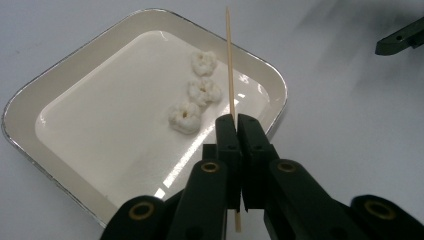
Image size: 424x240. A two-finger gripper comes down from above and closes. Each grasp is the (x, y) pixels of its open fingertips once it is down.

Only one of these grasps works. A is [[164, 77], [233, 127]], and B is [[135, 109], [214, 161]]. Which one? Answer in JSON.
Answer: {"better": "A", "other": "slips"}

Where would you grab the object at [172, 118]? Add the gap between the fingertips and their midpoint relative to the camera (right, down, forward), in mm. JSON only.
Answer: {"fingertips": [[167, 89], [223, 125]], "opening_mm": 53, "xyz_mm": [-13, -10, 163]}

